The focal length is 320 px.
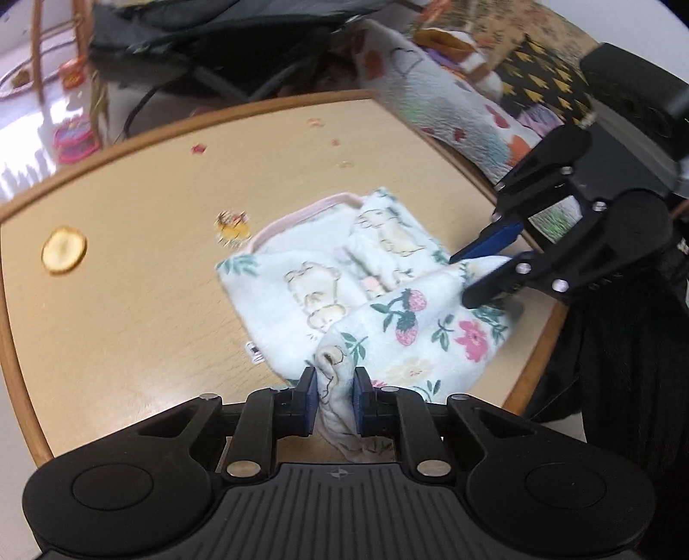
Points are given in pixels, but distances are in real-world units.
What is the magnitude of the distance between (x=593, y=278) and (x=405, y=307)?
10.7 cm

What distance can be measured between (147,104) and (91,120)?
41.5 centimetres

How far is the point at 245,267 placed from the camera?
7.25 inches

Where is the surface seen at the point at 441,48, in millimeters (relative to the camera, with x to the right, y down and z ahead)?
(354, -900, 866)

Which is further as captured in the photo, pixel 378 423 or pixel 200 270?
pixel 200 270

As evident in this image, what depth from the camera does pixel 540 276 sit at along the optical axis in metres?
0.155

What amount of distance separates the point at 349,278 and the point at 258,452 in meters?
0.138

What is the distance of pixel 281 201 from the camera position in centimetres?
24.8

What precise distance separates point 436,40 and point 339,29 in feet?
1.909

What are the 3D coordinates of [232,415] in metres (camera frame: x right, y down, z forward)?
(-0.036, 0.037, 0.097)

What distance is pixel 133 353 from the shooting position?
159 mm

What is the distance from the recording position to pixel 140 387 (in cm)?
15.3

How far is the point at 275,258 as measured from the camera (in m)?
0.191

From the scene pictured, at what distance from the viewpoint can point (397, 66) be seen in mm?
832

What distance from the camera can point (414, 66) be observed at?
0.804 metres

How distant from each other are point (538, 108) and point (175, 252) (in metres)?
1.263

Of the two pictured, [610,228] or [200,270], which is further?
[200,270]

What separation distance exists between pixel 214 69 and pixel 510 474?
2.300 feet

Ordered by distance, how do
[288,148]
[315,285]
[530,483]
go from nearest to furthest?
[530,483], [315,285], [288,148]

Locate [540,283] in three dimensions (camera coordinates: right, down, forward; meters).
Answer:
(0.109, -0.009, 0.155)

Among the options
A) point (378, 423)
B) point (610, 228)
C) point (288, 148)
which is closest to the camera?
point (378, 423)

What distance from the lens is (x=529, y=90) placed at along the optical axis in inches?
34.21
